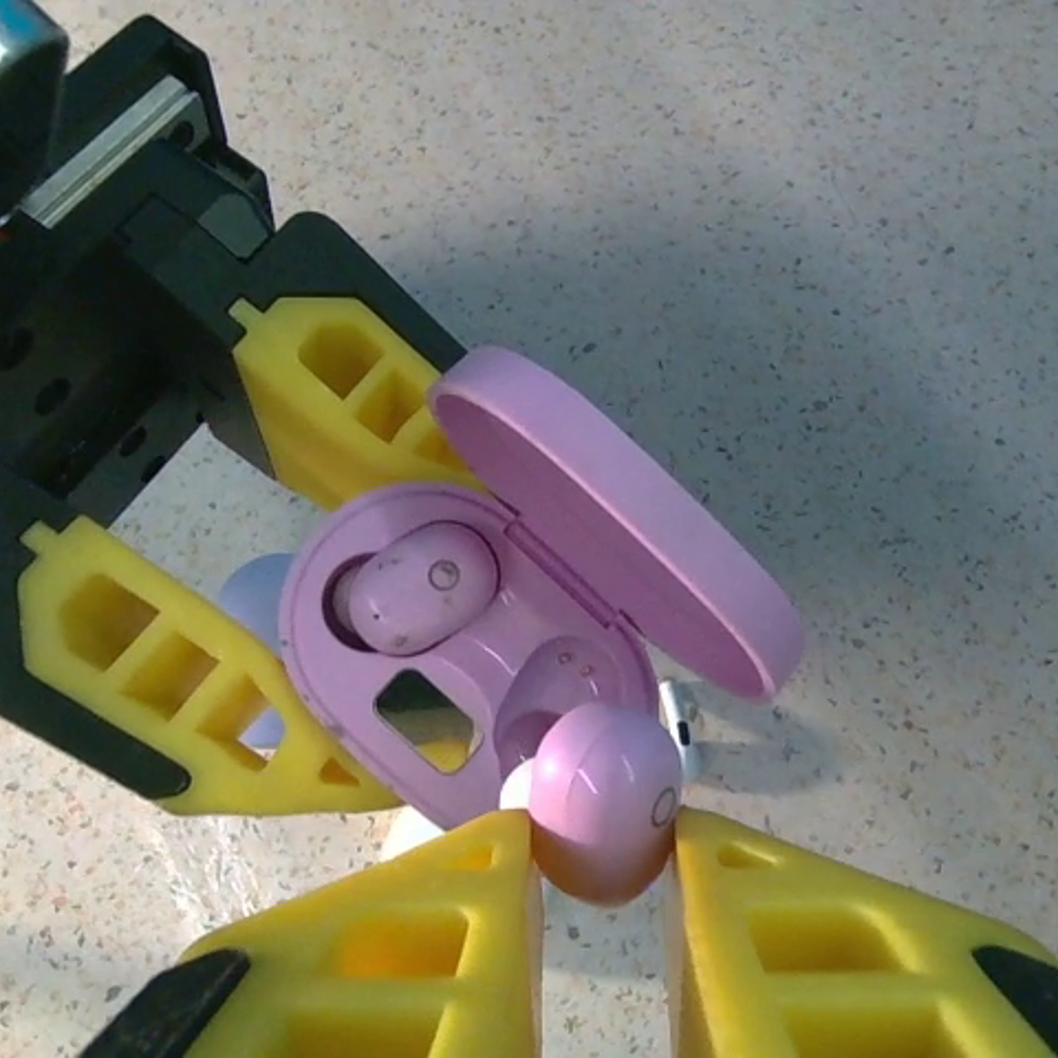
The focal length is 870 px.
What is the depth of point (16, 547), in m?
0.108
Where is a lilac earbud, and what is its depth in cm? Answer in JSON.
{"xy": [435, 578], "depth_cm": 11.5}
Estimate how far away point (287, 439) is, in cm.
14.1
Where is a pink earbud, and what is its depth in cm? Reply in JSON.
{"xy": [605, 781], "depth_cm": 8.3}
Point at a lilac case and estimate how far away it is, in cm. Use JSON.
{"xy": [616, 560], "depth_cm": 10.8}
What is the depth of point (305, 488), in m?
0.159
